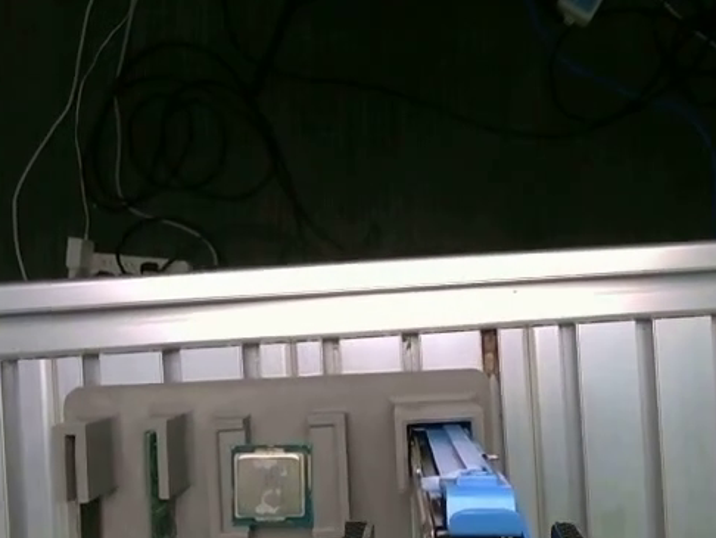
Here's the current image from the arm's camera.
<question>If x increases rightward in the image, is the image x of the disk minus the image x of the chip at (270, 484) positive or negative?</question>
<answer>Positive.</answer>
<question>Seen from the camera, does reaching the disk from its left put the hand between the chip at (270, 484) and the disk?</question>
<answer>Yes.</answer>
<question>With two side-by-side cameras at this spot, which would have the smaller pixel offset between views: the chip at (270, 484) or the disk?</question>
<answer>The chip.</answer>
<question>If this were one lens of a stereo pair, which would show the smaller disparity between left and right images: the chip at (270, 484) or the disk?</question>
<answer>The chip.</answer>
